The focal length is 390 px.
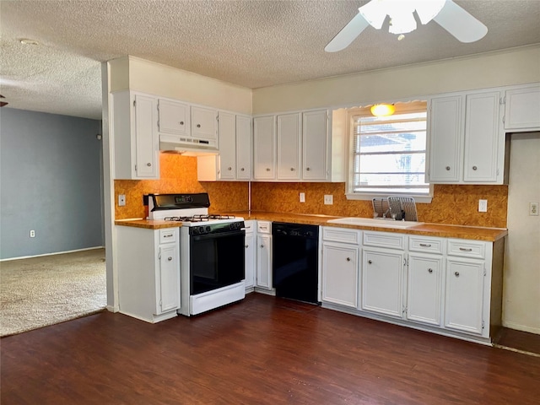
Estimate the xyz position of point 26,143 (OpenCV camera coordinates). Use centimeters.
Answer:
(-393, -96, 637)

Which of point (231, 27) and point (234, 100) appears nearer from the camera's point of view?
point (231, 27)

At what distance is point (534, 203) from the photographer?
3443 mm

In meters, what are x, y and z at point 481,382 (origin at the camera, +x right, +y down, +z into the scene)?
(1.39, 1.19, 2.60)

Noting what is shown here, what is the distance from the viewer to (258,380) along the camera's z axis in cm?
260

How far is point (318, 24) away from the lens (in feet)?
9.39

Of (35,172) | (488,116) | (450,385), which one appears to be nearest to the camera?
(450,385)

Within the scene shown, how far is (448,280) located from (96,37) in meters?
3.50

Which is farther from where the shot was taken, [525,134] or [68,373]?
[525,134]

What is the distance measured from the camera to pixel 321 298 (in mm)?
4074

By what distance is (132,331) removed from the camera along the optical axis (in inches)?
135

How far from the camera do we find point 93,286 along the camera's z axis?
482 centimetres

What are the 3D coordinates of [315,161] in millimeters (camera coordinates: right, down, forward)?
(511, -463, 4465)

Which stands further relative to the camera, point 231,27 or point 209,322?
point 209,322

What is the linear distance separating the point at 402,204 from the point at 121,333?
9.55 feet

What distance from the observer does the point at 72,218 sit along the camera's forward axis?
695 centimetres

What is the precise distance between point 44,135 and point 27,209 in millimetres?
1254

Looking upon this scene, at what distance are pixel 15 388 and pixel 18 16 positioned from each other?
249 centimetres

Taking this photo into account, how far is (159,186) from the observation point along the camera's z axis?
172 inches

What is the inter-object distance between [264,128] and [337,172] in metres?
1.11

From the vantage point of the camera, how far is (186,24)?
290cm

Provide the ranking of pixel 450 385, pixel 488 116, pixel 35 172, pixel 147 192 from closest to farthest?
pixel 450 385 < pixel 488 116 < pixel 147 192 < pixel 35 172

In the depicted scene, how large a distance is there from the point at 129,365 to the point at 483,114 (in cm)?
351
